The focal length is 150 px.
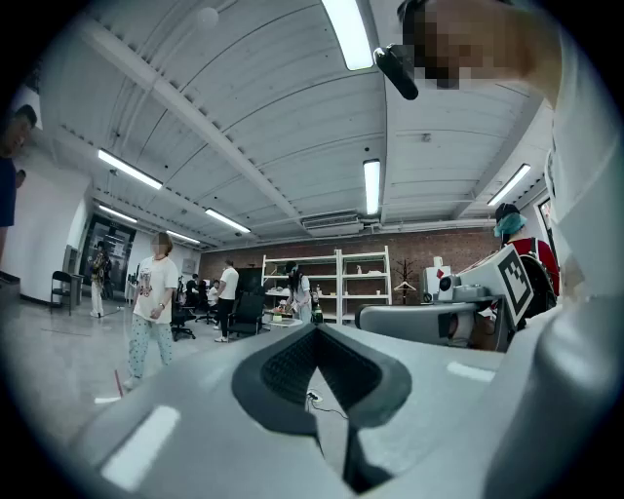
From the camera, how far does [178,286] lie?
283.7 centimetres

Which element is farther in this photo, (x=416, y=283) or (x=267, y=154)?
(x=416, y=283)

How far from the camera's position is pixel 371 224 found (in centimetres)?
321.5

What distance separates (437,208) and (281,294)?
4249 millimetres

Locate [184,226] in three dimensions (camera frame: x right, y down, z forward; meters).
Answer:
(-4.439, -0.804, 4.057)

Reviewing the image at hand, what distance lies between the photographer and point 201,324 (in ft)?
10.13

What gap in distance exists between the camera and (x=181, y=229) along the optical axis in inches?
157.79

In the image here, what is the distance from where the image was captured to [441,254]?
291.0 centimetres

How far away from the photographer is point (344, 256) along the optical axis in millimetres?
3045

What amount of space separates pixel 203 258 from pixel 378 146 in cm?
724.8

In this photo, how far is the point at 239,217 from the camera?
3653mm

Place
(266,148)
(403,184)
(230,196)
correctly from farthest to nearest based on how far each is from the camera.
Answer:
(230,196), (403,184), (266,148)

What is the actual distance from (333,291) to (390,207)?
235.3 cm

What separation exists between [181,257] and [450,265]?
8840 mm

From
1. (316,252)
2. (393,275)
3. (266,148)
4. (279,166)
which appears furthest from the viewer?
(316,252)

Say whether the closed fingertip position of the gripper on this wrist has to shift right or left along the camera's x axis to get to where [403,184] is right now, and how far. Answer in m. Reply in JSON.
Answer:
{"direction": "right", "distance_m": 1.594}

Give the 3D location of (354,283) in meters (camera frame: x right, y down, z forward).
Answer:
(0.939, 0.783, 3.366)

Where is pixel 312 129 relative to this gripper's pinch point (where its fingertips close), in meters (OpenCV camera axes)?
(-0.033, -1.485, 1.345)

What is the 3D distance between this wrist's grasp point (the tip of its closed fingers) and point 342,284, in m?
3.19

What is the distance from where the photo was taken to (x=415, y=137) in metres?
1.38

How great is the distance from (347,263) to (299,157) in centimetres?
254.5

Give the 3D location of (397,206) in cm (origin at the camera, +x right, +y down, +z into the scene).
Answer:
(183.4, -97.7, 295.3)

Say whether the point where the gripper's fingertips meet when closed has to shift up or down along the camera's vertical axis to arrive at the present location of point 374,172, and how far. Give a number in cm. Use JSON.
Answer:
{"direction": "up", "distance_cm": 102.5}

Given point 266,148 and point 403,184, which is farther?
point 403,184

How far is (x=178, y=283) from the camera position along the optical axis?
9.387 feet

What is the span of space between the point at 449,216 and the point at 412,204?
152.4cm

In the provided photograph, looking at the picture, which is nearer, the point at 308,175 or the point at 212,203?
the point at 308,175
